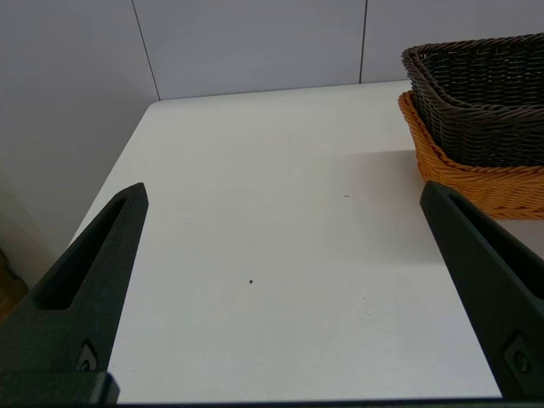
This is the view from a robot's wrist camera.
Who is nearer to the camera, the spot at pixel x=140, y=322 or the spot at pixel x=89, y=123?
spot at pixel x=140, y=322

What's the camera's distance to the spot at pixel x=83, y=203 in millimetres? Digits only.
905

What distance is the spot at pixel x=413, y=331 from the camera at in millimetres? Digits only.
313

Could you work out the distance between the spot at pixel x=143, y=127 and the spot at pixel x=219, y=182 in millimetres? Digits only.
239

